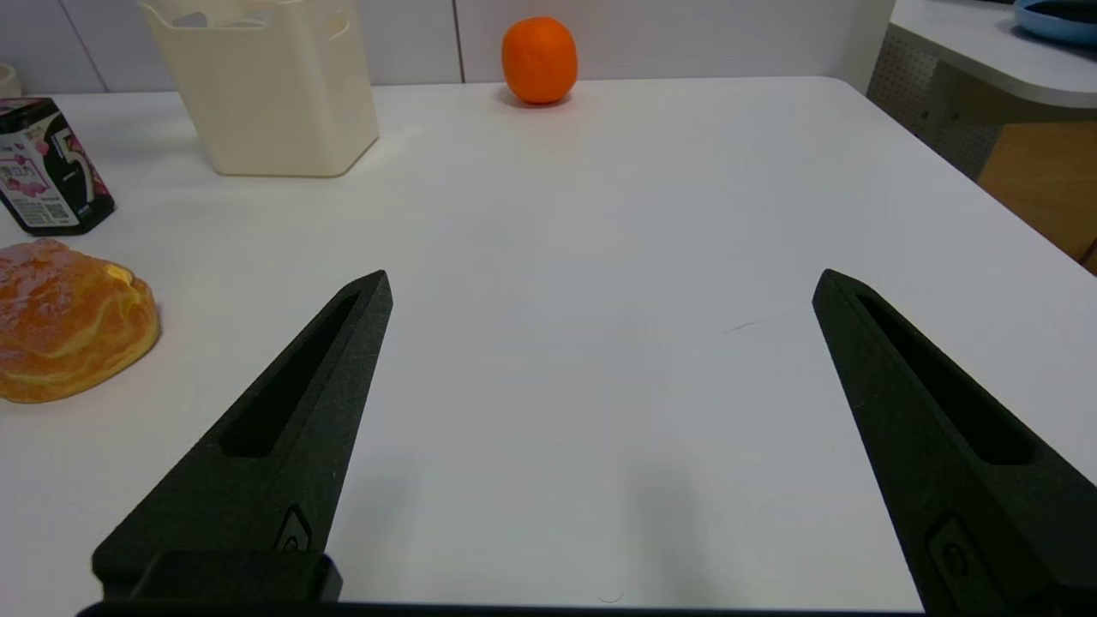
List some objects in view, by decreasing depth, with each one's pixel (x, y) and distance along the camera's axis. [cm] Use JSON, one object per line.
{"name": "orange fruit", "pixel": [539, 55], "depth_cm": 50.0}
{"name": "cream plastic basket", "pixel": [282, 87], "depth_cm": 38.4}
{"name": "brown bread bun", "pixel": [70, 320], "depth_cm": 24.6}

